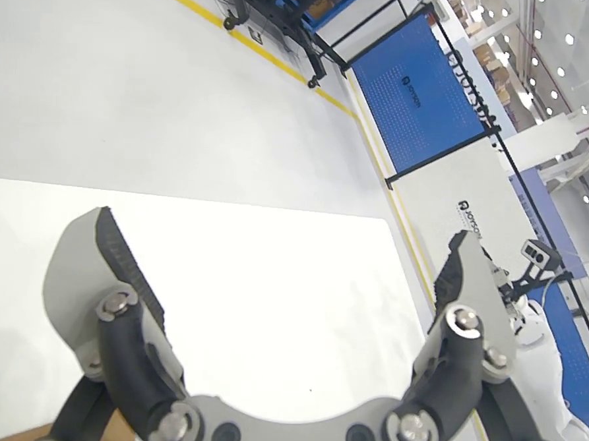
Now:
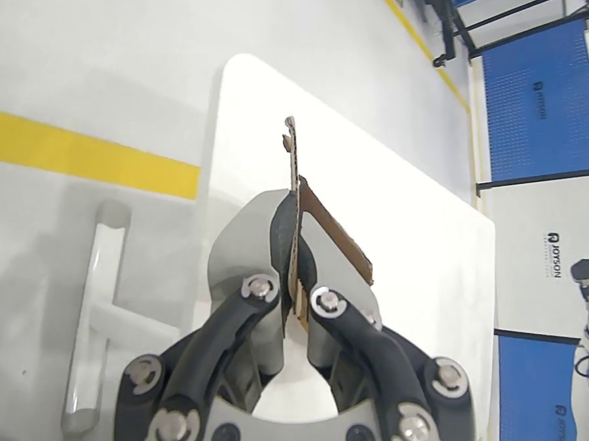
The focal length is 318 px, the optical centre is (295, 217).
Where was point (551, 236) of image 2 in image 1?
[461, 205]
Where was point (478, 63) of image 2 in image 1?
[351, 74]
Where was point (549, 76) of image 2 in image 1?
[412, 69]
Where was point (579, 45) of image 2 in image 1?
[428, 37]
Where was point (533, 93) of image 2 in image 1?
[405, 88]
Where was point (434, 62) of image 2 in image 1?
[309, 84]
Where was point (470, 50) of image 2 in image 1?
[341, 65]
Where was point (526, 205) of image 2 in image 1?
[433, 184]
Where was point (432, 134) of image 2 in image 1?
[328, 148]
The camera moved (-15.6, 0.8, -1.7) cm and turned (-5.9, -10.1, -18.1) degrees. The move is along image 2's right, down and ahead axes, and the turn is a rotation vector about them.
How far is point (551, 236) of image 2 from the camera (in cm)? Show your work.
In image 1: (461, 205)
Lens distortion: too large to triangulate
Depth ≈ 280.1 cm
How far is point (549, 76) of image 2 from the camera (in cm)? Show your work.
In image 1: (412, 69)
Lens distortion: too large to triangulate
Depth ≈ 300.2 cm
